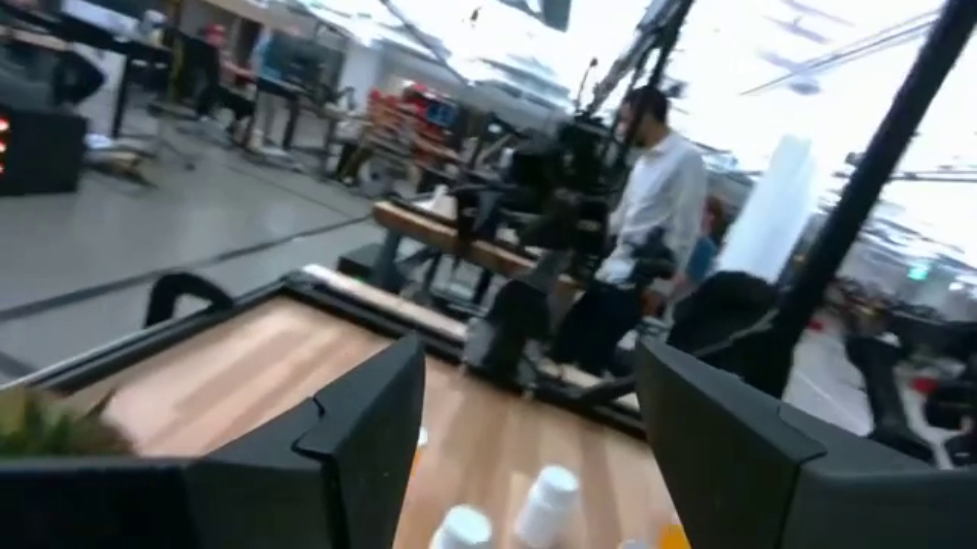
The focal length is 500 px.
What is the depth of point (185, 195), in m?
3.65
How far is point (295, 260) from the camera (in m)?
3.30
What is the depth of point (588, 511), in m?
0.56
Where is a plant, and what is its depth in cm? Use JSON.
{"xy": [46, 429], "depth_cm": 27.0}
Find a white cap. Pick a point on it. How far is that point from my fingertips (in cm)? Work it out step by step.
Where the fingertips would meet: at (537, 364), depth: about 11.0 cm
White cap: at (460, 517), depth: about 37.5 cm
Ahead = object depth - fingertip depth = 37.5 - 11.0 = 26.5 cm
Right of the fingertips: about -3.4 cm
Down from the fingertips: about 16.4 cm
Distance = sqrt(ahead^2 + right^2 + down^2) = sqrt(26.5^2 + (-3.4)^2 + 16.4^2) = 31.3 cm
